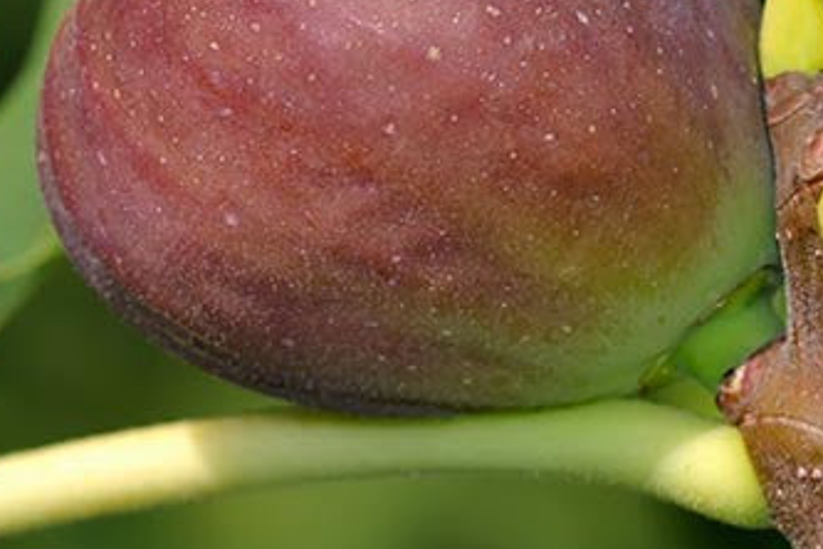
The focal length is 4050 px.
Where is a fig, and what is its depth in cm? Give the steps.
Location: (411, 95)
Edges: (55, 55), (762, 129)
Size in pixels = √((762 − 55)² + (129 − 55)²) = 711 px
Actual size ≈ 4.6 cm
Depth = focal length × actual size ÷ size in pixels = 4050 × 4.6 ÷ 711 = 26.2 cm
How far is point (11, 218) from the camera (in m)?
0.32
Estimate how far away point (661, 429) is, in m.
0.27
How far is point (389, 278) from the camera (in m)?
0.26
